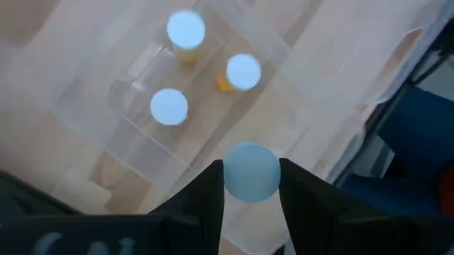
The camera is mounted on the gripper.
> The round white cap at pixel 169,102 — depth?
approximately 165 mm
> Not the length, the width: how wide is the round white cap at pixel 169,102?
approximately 26 mm
